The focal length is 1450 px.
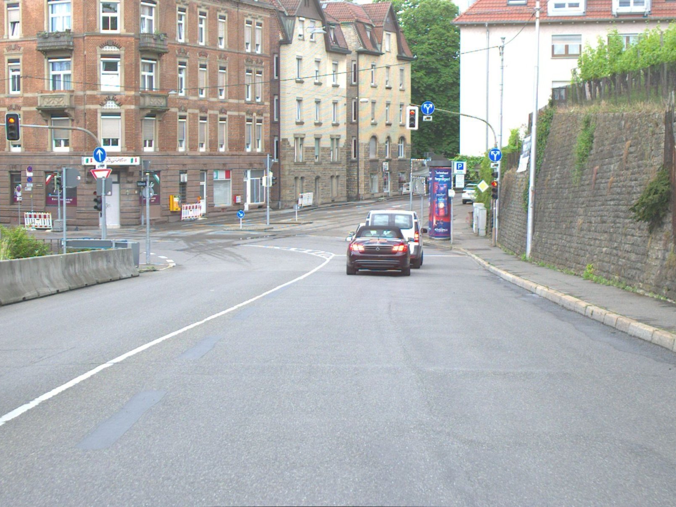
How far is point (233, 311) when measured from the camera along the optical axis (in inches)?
893

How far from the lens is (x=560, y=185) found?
4855 cm

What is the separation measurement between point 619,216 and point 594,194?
5389 millimetres

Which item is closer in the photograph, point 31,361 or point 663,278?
point 31,361

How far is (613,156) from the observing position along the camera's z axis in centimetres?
3609

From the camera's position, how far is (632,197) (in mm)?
31657

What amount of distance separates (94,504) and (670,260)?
19.6 metres

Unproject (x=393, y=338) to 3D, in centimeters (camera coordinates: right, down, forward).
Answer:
(70, 106, 1828)

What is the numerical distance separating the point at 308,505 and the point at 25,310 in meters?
17.0

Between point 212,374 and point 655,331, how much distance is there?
7.43 meters

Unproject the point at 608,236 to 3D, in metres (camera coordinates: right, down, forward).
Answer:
(6.36, -0.40, 34.23)

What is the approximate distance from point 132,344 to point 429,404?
19.3 ft

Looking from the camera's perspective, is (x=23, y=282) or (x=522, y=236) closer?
(x=23, y=282)

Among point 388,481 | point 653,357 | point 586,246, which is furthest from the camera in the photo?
point 586,246

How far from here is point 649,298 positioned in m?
25.3

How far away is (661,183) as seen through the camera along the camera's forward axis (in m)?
28.3

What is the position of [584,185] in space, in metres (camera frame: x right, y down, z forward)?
(7.00, -1.93, 41.15)

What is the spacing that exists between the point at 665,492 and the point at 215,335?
10.3 m

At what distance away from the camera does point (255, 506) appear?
777 centimetres

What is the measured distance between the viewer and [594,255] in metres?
35.8

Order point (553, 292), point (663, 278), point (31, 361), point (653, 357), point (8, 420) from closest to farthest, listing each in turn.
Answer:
1. point (8, 420)
2. point (31, 361)
3. point (653, 357)
4. point (663, 278)
5. point (553, 292)

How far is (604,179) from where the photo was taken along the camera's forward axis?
3681 cm

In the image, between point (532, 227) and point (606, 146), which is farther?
point (532, 227)
